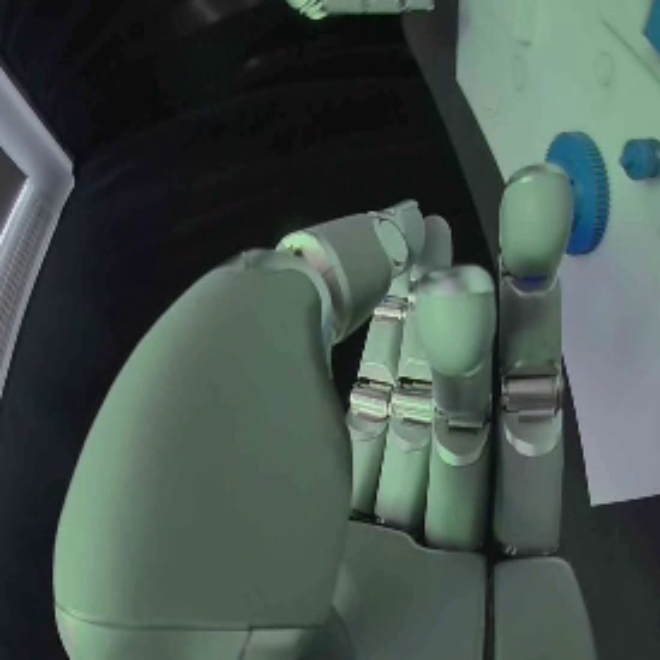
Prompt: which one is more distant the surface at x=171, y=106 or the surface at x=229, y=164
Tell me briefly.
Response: the surface at x=171, y=106

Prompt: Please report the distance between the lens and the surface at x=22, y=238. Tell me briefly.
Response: Roughly 93.7 cm.

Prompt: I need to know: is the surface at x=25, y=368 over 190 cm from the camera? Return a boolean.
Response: False

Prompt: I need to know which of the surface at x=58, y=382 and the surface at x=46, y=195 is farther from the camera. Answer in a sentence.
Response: That's the surface at x=46, y=195.

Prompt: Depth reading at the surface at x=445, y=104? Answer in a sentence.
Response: I'd estimate 41.0 cm.

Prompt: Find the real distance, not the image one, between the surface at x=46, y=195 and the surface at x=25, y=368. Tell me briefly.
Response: Just about 69.4 cm.

